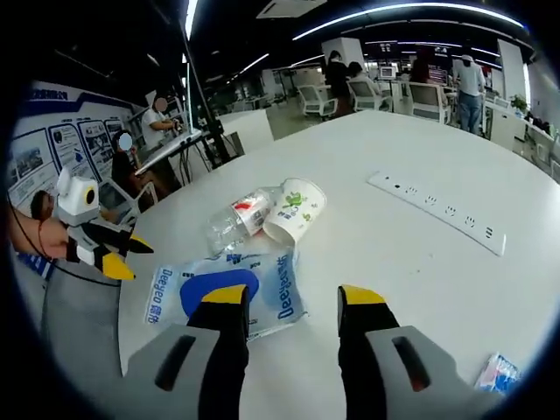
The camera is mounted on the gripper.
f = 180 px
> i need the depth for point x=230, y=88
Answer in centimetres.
Approximately 421.3 centimetres.
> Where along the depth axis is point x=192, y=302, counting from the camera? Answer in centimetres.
It's about 17.5 centimetres away.
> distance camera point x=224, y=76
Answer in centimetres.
396.9 centimetres from the camera.
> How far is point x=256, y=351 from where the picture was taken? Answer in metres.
That's 0.146 metres.
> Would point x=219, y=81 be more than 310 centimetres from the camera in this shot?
yes
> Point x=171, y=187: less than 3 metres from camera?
yes
